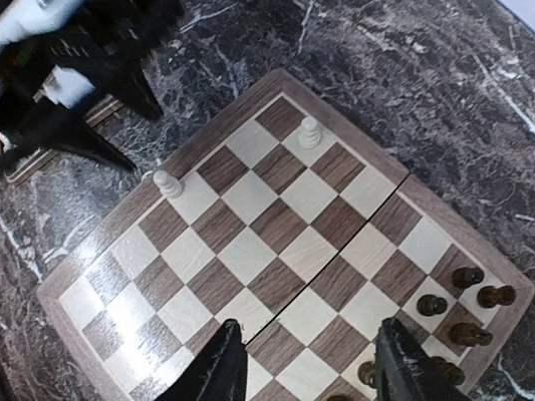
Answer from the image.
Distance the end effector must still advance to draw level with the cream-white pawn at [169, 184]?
13.5 cm
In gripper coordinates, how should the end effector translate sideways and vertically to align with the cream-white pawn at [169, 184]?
left by 9.9 cm, down by 2.6 cm
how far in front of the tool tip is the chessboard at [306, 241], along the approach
12.4 cm
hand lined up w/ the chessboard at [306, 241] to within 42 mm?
no
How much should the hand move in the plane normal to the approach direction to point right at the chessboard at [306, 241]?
left by 0.3 cm, down by 6.2 cm
